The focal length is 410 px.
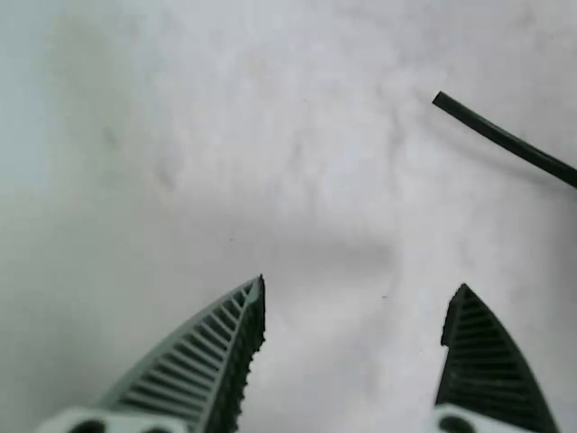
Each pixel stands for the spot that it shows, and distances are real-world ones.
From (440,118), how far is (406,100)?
0.012 m

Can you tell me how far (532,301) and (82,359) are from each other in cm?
15.7

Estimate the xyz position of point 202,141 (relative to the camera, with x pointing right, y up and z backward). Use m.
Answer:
(-0.026, 0.024, -0.138)

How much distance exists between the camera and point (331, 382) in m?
0.141

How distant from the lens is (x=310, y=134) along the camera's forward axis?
132 millimetres

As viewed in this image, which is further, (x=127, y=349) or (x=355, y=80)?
(x=127, y=349)

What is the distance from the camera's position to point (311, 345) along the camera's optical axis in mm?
141

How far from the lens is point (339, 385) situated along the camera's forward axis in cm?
14.1

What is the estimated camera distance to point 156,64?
136 millimetres

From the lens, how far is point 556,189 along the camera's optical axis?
0.124m

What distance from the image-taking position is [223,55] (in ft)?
0.436

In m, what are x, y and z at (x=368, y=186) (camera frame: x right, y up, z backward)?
(0.029, 0.008, -0.132)

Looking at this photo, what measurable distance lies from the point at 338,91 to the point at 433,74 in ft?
0.094

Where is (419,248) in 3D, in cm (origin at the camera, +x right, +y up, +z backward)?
(4.5, -1.2, -13.2)

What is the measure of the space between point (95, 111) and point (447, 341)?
130 mm

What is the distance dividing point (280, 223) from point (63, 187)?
0.079m

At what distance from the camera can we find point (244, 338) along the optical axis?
0.103 metres

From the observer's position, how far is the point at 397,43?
4.91 inches

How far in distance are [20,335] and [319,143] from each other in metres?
0.132
